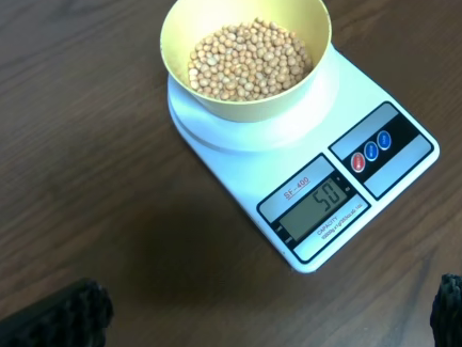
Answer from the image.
fingertips → the bowl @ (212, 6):
9.8 in.
fingertips → the white kitchen scale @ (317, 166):
7.0 in.
